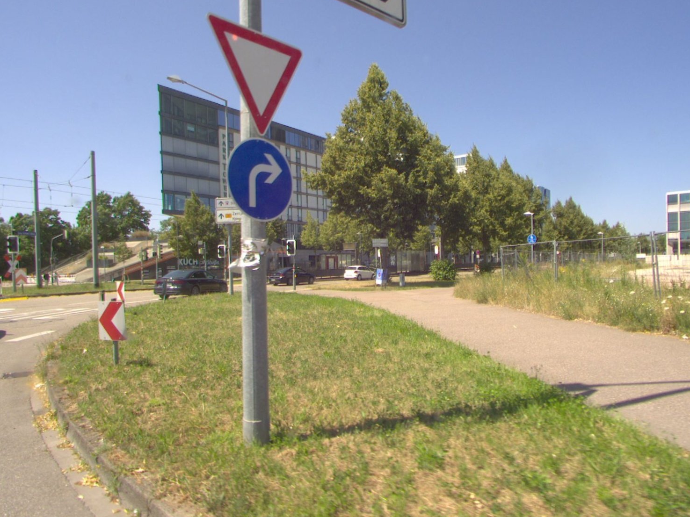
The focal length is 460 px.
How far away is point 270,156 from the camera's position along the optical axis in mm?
3653

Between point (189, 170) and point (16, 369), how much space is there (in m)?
73.8

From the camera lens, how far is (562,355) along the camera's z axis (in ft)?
23.0

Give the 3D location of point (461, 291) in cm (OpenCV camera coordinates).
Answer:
(472, 130, 1838)

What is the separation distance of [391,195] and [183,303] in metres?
14.6

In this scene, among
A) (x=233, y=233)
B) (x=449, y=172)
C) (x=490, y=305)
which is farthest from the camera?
(x=233, y=233)

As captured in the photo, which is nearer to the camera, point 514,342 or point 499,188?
point 514,342

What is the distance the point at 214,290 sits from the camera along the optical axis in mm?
24822

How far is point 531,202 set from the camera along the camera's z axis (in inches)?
2130

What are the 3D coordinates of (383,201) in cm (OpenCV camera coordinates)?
(248, -351, 2960)

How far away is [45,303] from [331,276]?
28.8 m

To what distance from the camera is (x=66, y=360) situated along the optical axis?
6.66 metres

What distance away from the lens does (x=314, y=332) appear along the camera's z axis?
9238 mm

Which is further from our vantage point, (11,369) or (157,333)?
(157,333)

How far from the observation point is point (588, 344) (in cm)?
777

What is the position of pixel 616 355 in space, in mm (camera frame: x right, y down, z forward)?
(4175, 1438, 6897)

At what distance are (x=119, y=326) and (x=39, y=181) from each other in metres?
29.9

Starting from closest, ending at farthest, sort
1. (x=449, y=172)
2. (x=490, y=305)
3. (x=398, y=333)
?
(x=398, y=333)
(x=490, y=305)
(x=449, y=172)

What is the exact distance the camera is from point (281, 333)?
28.3 ft

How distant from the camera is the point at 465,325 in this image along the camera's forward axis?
10726 mm

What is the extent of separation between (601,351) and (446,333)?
10.9 feet

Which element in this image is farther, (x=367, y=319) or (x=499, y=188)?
(x=499, y=188)

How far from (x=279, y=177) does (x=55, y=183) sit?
3353cm
